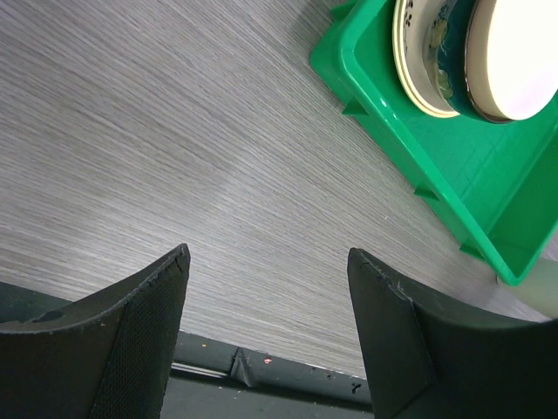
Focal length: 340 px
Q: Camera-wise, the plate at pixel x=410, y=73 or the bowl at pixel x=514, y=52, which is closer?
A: The bowl
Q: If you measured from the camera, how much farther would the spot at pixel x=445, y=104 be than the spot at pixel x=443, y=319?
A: 229 millimetres
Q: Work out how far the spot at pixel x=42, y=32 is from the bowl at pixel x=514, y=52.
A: 293 millimetres
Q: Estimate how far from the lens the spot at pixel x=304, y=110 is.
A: 272 millimetres
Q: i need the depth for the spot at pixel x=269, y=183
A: 277 millimetres
